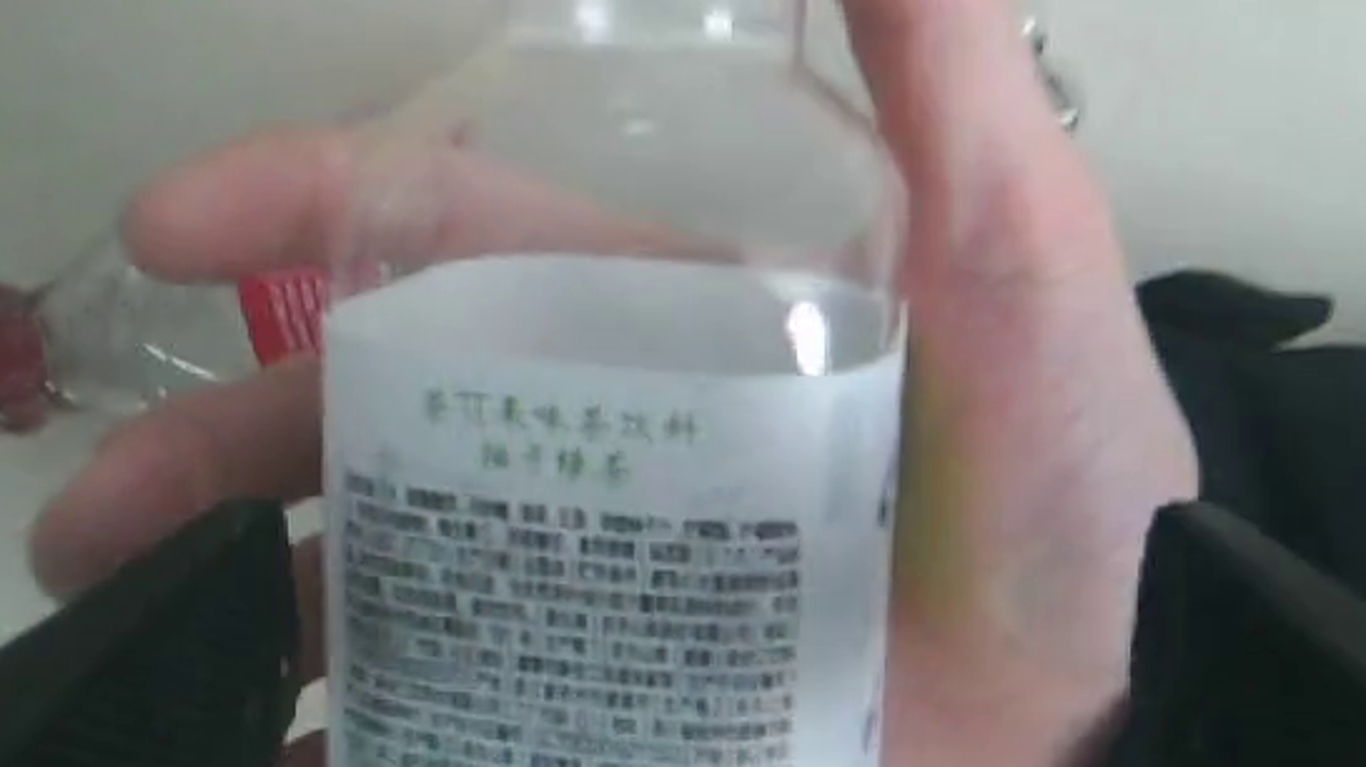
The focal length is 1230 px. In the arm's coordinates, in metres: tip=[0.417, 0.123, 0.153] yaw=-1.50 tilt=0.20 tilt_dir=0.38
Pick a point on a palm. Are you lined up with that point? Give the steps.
Palm: at (1021, 424)
Spot straight below the gripper: (729, 594)
Error right in the picture ≈ 0.032 m
Error up in the picture ≈ 0.011 m
Picture right, in the arm's axes = (cos(yaw), sin(yaw)) = (cos(-1.50), sin(-1.50)) = (0.071, -0.997)
Picture up, in the arm's axes = (-sin(yaw), cos(yaw)) = (0.997, 0.071)
Move = error right × picture right + error up × picture up = 0.032 × (0.071, -0.997) + 0.011 × (0.997, 0.071) = (0.013, -0.031) m
Target = tip + move = (0.417, 0.123) + (0.013, -0.031) = (0.430, 0.092) m
Length of the move = √(0.013² + (-0.031)²) = 0.034 m
Lined up (within 0.02 m)? 0.034 ≥ 0.02, so no
